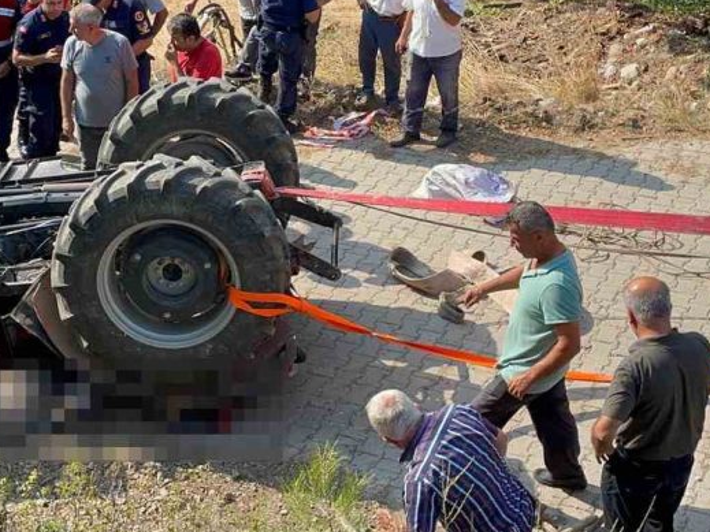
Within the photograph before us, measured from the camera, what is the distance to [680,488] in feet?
16.9

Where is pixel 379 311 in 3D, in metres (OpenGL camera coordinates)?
(0.14, -0.26, -7.89)

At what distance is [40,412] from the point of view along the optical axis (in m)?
6.26

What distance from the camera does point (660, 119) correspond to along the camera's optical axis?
1090 centimetres

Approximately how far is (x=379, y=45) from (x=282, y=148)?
3485mm

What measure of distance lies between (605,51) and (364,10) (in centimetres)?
284

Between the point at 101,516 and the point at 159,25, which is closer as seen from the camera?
the point at 101,516

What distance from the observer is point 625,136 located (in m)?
10.7

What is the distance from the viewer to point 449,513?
469 cm

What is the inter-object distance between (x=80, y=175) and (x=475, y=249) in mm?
2631

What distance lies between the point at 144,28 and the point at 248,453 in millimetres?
4298

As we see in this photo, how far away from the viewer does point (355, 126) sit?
10.6 meters

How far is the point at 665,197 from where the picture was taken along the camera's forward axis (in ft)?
31.2

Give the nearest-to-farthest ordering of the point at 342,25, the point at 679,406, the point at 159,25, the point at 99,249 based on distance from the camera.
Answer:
1. the point at 679,406
2. the point at 99,249
3. the point at 159,25
4. the point at 342,25

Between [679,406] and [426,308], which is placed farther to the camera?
[426,308]

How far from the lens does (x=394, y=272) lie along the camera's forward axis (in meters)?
8.19

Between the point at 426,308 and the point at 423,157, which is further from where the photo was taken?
the point at 423,157

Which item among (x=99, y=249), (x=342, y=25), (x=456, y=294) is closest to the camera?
(x=99, y=249)

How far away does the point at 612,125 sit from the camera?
1084 centimetres

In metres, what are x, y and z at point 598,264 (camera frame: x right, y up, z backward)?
(1.49, 0.01, -8.40)

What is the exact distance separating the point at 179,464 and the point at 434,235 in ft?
10.2

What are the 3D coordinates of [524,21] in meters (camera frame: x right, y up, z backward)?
(1.68, 2.42, -13.34)

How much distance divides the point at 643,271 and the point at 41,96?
14.1ft
